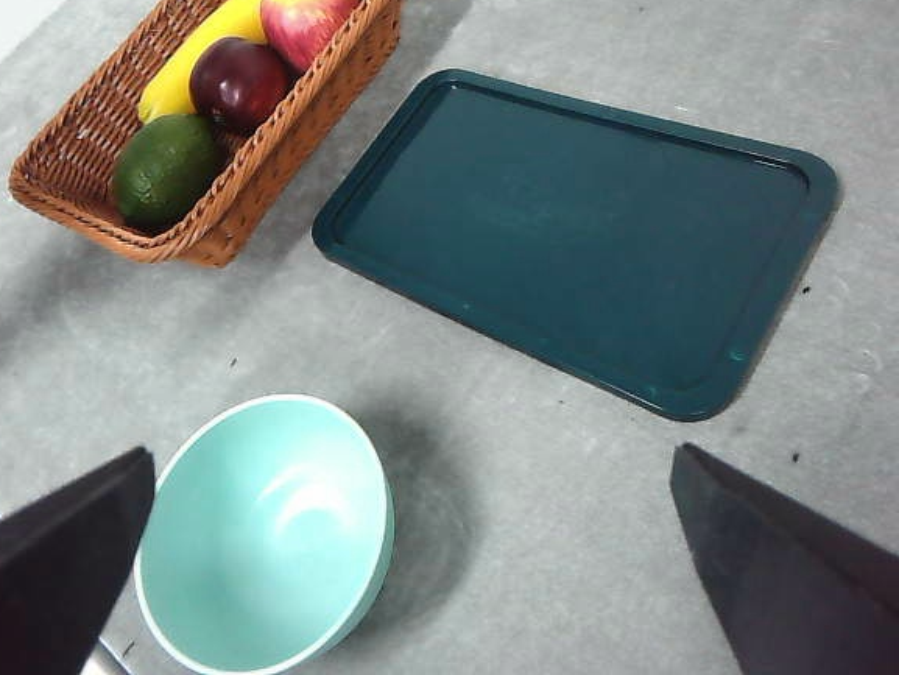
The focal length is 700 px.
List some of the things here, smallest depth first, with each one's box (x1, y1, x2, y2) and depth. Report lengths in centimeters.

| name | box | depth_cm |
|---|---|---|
| mint green bowl | [136, 394, 394, 675] | 35.8 |
| dark green tray | [313, 70, 838, 421] | 36.9 |
| green avocado | [112, 114, 224, 232] | 44.7 |
| red apple | [190, 36, 291, 136] | 46.8 |

